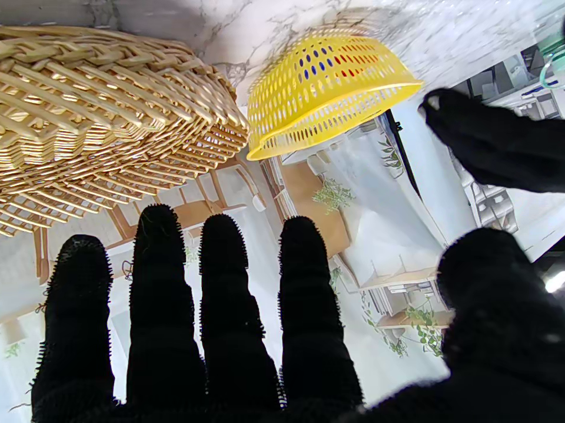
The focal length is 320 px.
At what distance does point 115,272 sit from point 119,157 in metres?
0.385

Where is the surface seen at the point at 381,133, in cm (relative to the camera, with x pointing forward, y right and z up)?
(138.0, 39.5, 31.7)

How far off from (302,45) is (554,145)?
19.9cm

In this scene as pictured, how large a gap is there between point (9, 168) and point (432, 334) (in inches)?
52.63

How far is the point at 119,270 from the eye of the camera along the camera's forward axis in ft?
2.019

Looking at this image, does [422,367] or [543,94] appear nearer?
[422,367]

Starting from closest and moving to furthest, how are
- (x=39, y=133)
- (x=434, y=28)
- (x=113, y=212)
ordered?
(x=39, y=133) → (x=434, y=28) → (x=113, y=212)

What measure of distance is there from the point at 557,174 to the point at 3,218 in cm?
43.4

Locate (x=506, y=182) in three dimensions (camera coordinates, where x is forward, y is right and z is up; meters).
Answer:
(0.266, 0.167, 0.022)

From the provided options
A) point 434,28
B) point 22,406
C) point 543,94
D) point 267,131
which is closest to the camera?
point 267,131

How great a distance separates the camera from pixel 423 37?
1.381ft

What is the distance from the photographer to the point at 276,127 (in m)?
0.295

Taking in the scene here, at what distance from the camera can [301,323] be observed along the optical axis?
0.106 m

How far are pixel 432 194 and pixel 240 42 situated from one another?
1405mm

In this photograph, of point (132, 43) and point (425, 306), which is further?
point (425, 306)

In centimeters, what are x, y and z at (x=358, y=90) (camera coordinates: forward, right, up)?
(26.9, 5.9, 9.7)

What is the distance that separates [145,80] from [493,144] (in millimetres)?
217

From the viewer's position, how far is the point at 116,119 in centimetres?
13.9

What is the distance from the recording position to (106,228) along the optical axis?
2.065 ft

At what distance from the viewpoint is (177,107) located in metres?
0.165

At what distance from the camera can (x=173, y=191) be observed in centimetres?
74.9

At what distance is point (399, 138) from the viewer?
133.2 cm

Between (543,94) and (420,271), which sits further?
(543,94)
